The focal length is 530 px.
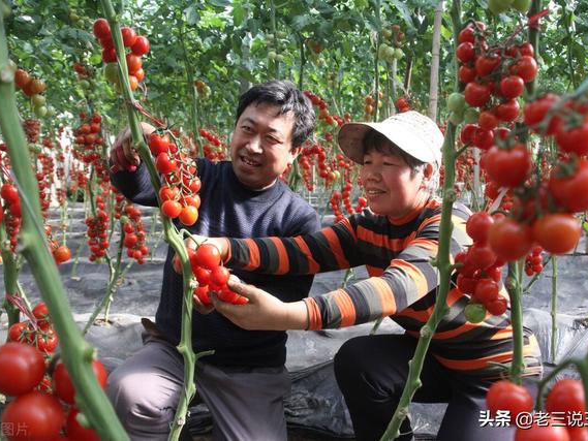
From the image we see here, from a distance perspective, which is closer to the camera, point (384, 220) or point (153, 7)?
point (384, 220)

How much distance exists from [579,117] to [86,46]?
94.1 inches

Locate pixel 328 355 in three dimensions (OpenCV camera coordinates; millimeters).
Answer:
(175, 694, 2709)

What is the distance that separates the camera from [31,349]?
1.65ft

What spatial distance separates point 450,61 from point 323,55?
976 millimetres

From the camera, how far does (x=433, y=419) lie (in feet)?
6.61

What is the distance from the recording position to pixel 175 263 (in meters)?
1.11

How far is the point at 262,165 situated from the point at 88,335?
1764mm

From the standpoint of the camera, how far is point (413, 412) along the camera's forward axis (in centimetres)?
203

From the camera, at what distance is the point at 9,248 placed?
2.91ft

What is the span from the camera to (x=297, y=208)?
1.75 metres

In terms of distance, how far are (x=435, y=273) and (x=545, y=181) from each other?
81 centimetres

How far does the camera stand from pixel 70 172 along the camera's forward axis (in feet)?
24.5

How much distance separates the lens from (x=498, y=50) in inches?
25.5

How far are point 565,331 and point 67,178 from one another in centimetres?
702

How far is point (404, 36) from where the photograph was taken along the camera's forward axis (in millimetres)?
2494

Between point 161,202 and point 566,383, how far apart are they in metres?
0.66

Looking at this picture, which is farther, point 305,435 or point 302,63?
point 302,63

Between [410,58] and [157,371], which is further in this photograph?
[410,58]

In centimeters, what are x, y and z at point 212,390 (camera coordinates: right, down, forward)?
(-25, 51, 160)

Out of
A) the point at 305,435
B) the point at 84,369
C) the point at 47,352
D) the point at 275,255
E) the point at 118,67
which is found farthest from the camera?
the point at 305,435

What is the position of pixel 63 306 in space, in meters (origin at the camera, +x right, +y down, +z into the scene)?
(-0.19, 0.07, 0.44)

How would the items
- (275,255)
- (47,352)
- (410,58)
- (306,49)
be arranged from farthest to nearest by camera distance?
1. (306,49)
2. (410,58)
3. (275,255)
4. (47,352)
